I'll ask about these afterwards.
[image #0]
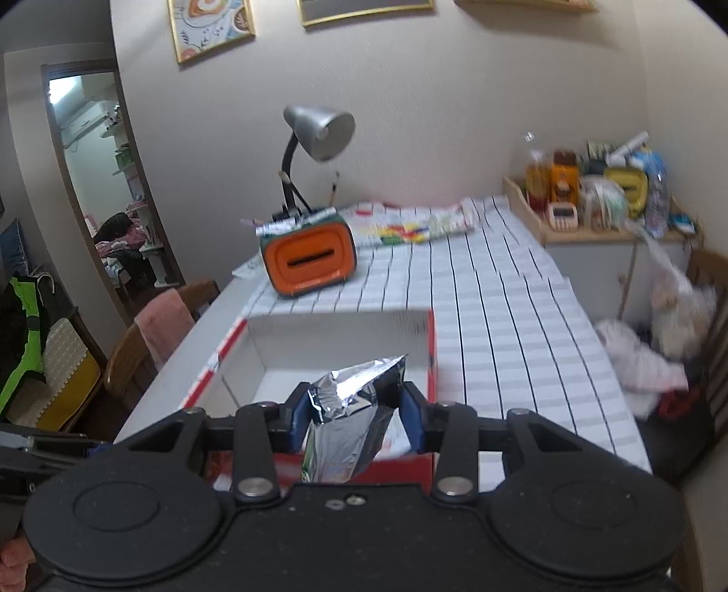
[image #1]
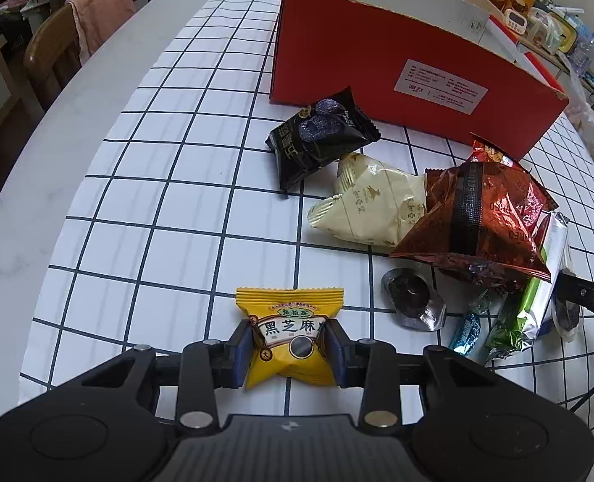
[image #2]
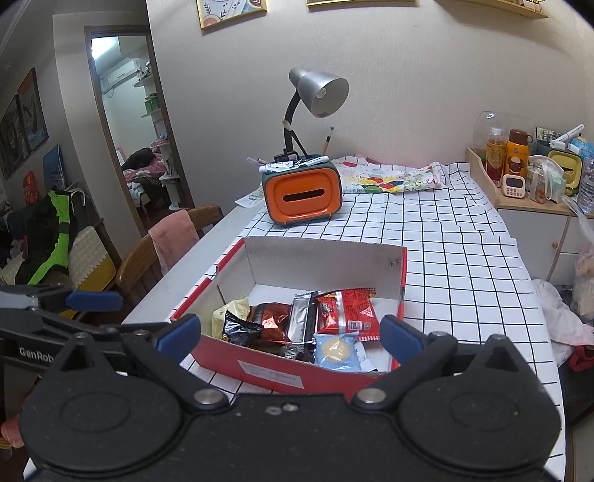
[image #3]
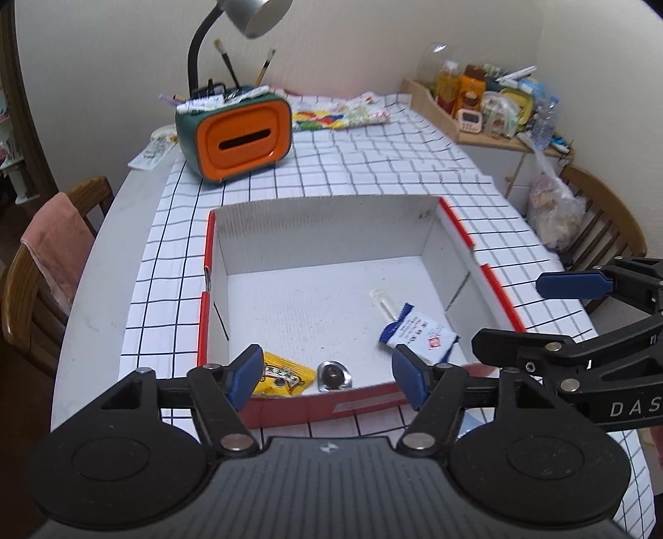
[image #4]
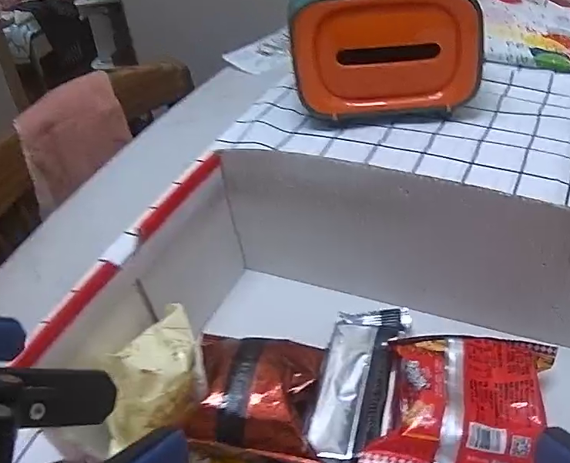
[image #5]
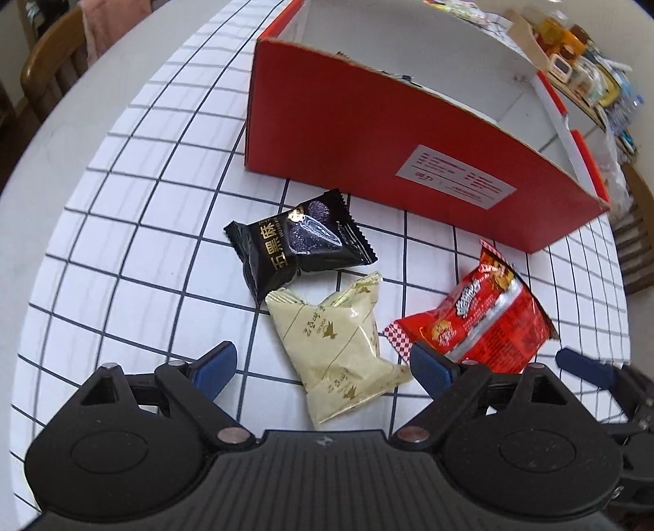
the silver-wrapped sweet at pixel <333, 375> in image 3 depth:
31.3cm
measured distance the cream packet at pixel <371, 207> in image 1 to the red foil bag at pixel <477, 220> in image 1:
6.4cm
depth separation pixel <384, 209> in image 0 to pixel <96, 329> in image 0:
65.7cm
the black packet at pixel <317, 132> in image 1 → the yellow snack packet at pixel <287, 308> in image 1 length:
11.0cm
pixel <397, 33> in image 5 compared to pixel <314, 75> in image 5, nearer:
pixel <314, 75> in image 5
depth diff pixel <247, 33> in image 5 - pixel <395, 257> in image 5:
6.7cm
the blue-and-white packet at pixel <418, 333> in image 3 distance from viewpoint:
32.8cm
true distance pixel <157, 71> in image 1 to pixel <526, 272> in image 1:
35.8cm
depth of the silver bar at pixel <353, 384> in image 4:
32.1cm
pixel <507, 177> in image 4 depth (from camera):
49.2cm
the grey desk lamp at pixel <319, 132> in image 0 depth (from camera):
66.9cm
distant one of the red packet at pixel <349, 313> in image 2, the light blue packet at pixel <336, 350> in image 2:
the red packet
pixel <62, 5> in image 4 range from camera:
307.4cm
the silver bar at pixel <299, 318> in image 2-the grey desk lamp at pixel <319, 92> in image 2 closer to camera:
the silver bar
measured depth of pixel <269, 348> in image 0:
51.9cm
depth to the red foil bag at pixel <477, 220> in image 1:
14.1cm
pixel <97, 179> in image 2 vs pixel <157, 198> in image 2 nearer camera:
pixel <97, 179> in image 2
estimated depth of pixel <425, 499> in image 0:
5.4cm
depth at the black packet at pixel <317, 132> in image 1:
19.0cm
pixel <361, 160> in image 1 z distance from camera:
19.0cm
